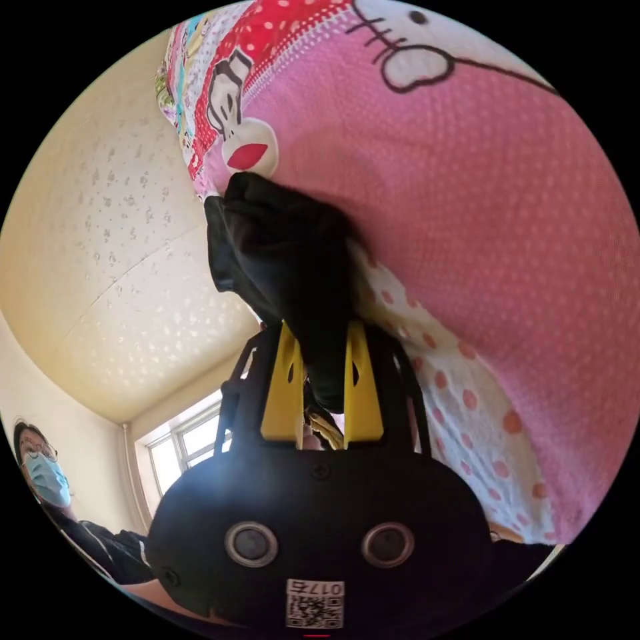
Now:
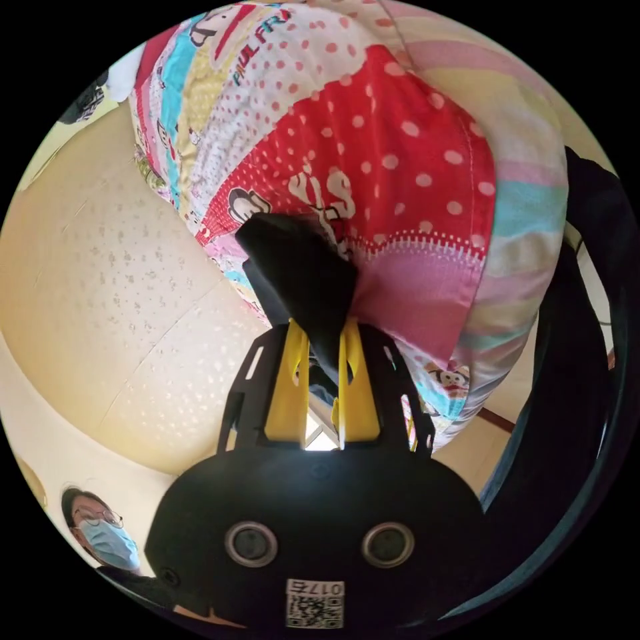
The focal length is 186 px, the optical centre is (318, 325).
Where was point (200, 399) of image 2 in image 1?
[152, 349]
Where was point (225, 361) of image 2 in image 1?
[186, 315]
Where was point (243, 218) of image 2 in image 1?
[228, 125]
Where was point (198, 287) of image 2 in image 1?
[175, 226]
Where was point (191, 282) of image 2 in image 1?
[169, 218]
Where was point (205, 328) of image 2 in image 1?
[172, 273]
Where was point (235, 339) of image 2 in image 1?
[202, 293]
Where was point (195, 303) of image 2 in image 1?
[167, 243]
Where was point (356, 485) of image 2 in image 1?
on the gripper
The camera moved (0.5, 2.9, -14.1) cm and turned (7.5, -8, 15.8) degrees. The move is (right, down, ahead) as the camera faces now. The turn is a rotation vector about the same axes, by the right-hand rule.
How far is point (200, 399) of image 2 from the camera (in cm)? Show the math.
In image 1: (152, 349)
Lens distortion: too large to triangulate
Depth by eye ≈ 145.3 cm
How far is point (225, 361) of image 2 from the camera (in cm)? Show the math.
In image 1: (186, 315)
Lens distortion: too large to triangulate
Depth by eye ≈ 148.6 cm
